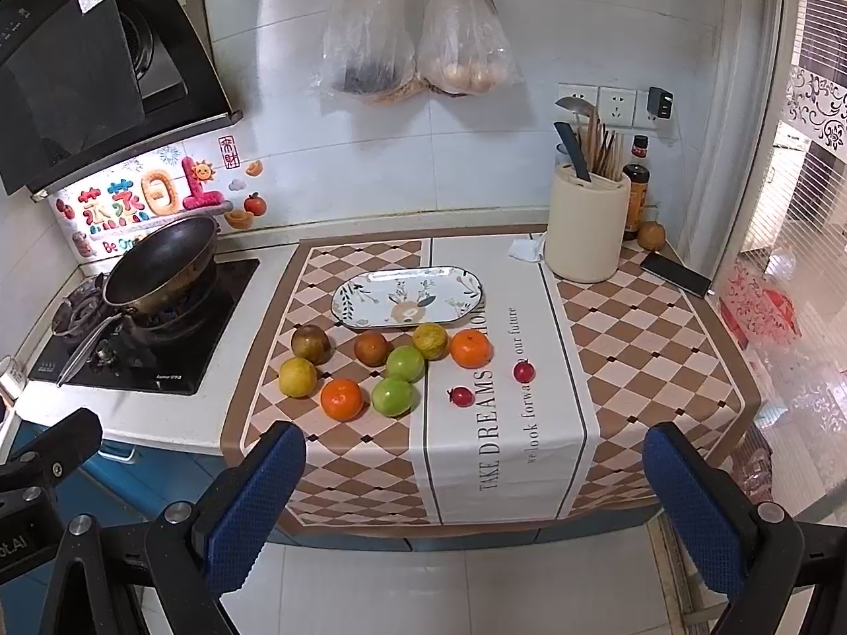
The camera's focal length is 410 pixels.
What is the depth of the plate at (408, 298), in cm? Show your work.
Physical size ≈ 28.4 cm
Opposite edges: (330, 303), (484, 291)
Size in pixels = √((484 − 330)² + (303 − 291)²) = 154 px
Distance from the camera = focal length × physical size / size in pixels = 410 × 28.4 / 154 = 75.6 cm
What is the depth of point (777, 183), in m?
0.633
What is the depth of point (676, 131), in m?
0.793
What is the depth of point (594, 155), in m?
0.681
